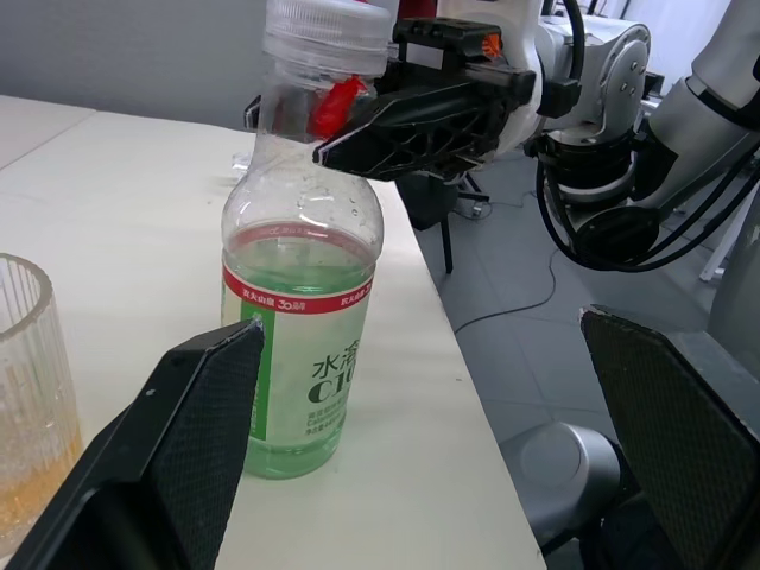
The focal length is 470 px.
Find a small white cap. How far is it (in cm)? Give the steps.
Location: (341, 36)
Endpoints: (267, 26), (387, 41)
Apparent size = √((387 - 267)² + (41 - 26)²) = 121 px
Real size ≈ 3.7 cm
Distance from the camera = focal length · real size / apparent size = 470 · 3.7 / 121 = 14.4 cm
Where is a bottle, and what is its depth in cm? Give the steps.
Location: (302, 222)
Endpoints: (223, 236), (381, 241)
Apparent size = √((381 - 223)² + (241 - 236)²) = 158 px
Real size ≈ 5.8 cm
Distance from the camera = focal length · real size / apparent size = 470 · 5.8 / 158 = 17.3 cm
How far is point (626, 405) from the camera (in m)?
0.09
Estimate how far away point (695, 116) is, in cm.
28.6
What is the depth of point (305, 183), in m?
0.16
